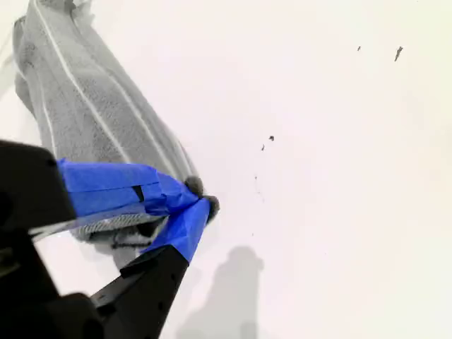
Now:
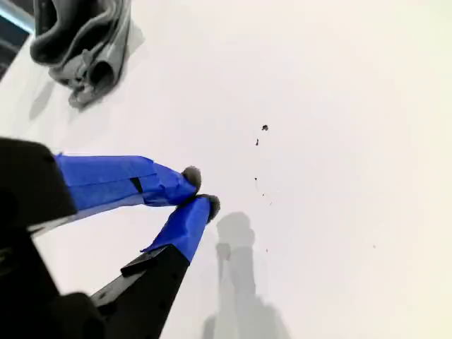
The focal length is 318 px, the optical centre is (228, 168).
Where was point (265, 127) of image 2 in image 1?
[272, 138]
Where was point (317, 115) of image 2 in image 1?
[314, 146]
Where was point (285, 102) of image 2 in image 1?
[292, 123]
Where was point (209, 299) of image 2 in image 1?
[203, 256]
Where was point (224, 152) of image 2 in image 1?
[233, 145]
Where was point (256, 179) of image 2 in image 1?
[256, 177]
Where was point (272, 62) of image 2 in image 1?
[290, 82]
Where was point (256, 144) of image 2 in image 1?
[262, 149]
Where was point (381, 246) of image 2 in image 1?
[331, 255]
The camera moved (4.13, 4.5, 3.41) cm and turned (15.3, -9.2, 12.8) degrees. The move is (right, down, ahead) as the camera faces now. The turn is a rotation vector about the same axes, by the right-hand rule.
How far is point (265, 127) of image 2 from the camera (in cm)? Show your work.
Match in image 1: (272, 138)
Lens distortion: small
Corrected for the turn = (272, 138) rotated by (-15.3, 9.2, -12.8) degrees = (328, 208)
Disparity in y = 208 - 127 = 81 px
Pixels from centre = 208 - 168 = 40 px
Depth = (focal length * move down - pixels from centre * move ahead) / disparity = (318 * 4.5 - 40 * 3.41) / 81 = (1431 - 136.4) / 81 = 1294.6 / 81 = 16.0 cm
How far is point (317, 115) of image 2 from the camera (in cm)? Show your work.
Match in image 1: (314, 146)
Lens distortion: small
Corrected for the turn = (314, 146) rotated by (-15.3, 9.2, -12.8) degrees = (375, 206)
Disparity in y = 206 - 115 = 91 px
Pixels from centre = 206 - 168 = 38 px
Depth = (focal length * move down - pixels from centre * move ahead) / disparity = (318 * 4.5 - 38 * 3.41) / 91 = (1431 - 129.58) / 91 = 1301.42 / 91 = 14.3 cm
